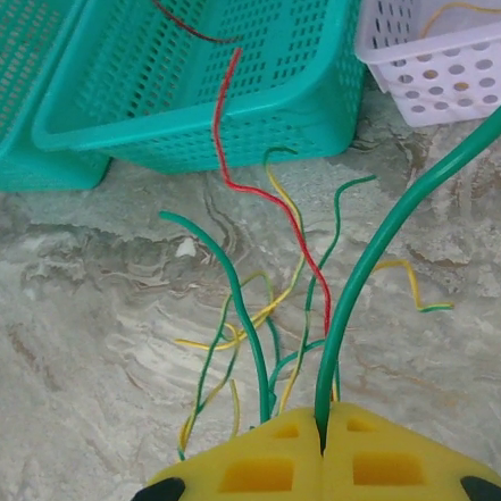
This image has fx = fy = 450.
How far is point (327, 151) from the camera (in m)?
0.32
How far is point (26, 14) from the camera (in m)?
0.57
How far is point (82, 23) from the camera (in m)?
0.37
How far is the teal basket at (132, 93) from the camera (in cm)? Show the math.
Actual size ≈ 24.7 cm
Edges: (52, 80), (362, 80)
Apparent size = 362 - 52 = 310 px
Distance = focal length × actual size / apparent size = 450 × 24.7 / 310 = 35.9 cm
